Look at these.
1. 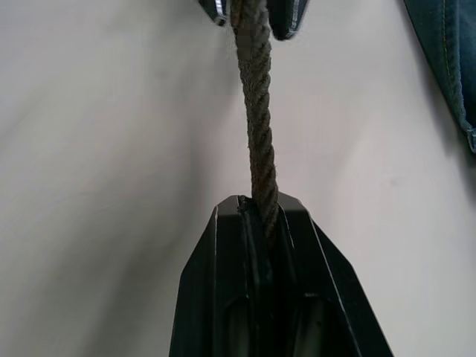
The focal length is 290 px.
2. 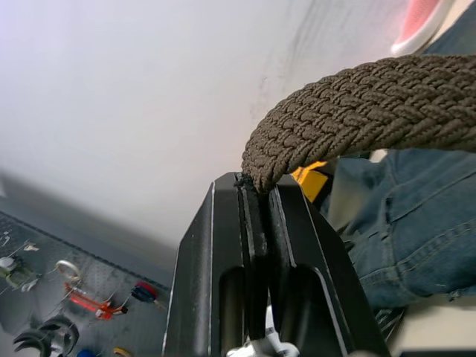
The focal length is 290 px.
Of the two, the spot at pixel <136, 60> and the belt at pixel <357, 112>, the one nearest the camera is the belt at pixel <357, 112>.
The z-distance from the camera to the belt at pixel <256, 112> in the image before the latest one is 2.9 inches.
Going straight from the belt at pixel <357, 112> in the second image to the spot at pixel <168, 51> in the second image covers 26.0 inches.
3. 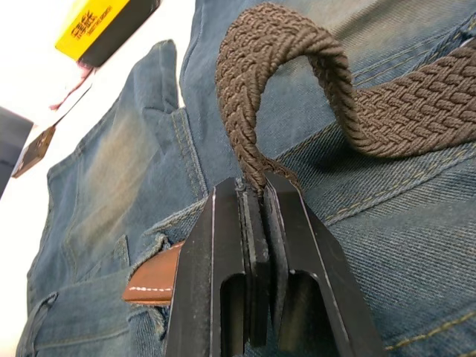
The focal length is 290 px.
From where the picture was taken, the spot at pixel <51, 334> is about 9.6 inches away.
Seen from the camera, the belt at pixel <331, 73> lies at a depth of 3.6 inches.
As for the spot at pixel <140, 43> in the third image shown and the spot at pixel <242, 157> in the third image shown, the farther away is the spot at pixel <140, 43> in the third image shown.
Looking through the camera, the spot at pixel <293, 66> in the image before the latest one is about 23.4 inches away.
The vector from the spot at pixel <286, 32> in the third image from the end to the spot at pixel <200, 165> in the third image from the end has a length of 3.2 inches.
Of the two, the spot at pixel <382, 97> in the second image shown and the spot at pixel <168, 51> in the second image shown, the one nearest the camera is the spot at pixel <382, 97> in the second image shown.
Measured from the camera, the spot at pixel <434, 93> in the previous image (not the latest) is 2.6 inches away.
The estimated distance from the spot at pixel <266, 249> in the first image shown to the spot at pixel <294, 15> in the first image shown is 2.8 inches.
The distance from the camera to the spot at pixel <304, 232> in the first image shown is 2.6 inches.
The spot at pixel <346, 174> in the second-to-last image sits 19.6 inches from the camera.
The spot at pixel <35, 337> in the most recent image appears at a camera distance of 10.1 inches.
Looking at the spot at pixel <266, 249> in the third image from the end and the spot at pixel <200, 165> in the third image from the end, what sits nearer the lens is the spot at pixel <266, 249> in the third image from the end.
